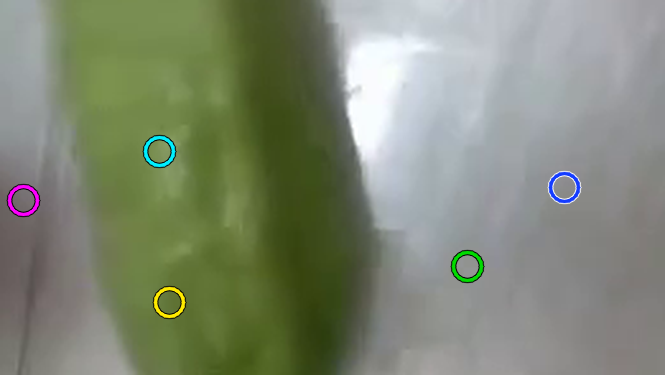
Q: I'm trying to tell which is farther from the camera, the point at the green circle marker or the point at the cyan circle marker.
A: Looking at the point at the green circle marker and the point at the cyan circle marker, the one further back is the point at the green circle marker.
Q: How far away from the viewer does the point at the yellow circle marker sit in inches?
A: The picture puts the point at the yellow circle marker at a depth of 6.1 inches.
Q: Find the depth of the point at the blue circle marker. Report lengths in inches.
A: The point at the blue circle marker is at a depth of 7.3 inches.
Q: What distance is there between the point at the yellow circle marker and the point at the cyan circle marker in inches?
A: Between the point at the yellow circle marker and the point at the cyan circle marker, the distance is 1.1 inches.
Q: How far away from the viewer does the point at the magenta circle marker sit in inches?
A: The point at the magenta circle marker appears at a camera distance of 8.3 inches.
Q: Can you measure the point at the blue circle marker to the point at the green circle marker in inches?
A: Taking depth into account, the point at the blue circle marker and the point at the green circle marker are 1.1 inches apart.
